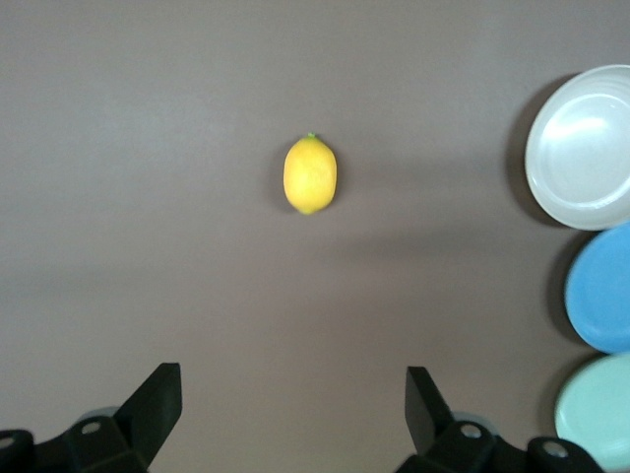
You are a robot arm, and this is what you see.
Q1. Grasp planning: width of the lemon @ (x=309, y=163) (mm)?
A1. 60

Q2. Longest side of the lemon @ (x=309, y=163) — how long (mm)?
A2. 94

Q3. How far does the camera sit from the lemon @ (x=309, y=163) (mm)?
A3. 428

